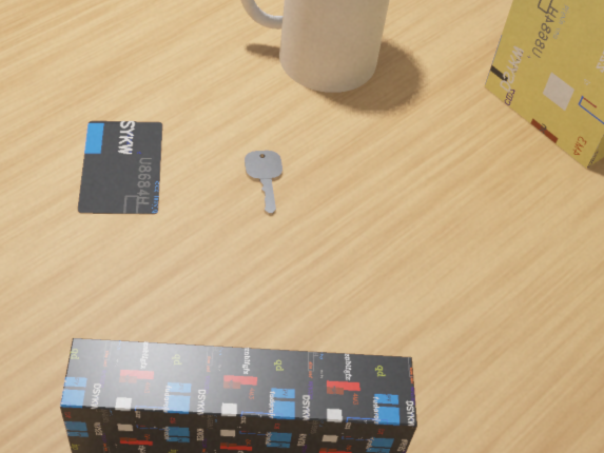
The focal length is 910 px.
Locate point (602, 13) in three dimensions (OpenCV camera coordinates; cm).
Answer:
(19.3, -13.7, 59.5)

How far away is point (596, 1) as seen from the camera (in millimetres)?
594

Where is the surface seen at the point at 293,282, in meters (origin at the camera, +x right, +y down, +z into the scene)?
(-0.005, 0.036, 0.585)

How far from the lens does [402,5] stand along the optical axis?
2.524 feet

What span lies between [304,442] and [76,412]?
0.11m

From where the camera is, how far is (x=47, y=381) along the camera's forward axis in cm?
52.5

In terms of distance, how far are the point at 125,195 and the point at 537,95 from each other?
1.007ft

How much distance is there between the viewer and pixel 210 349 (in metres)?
0.45

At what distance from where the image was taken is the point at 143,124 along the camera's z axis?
2.157 ft

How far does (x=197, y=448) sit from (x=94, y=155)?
0.26 metres

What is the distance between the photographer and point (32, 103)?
2.172 feet

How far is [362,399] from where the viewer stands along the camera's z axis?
0.44 m

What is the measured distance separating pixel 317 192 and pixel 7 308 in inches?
8.69

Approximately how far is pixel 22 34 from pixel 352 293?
341mm

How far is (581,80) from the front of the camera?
635 millimetres

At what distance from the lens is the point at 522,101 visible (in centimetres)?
68.9

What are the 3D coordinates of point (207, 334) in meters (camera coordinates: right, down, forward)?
(-0.058, 0.066, 0.555)
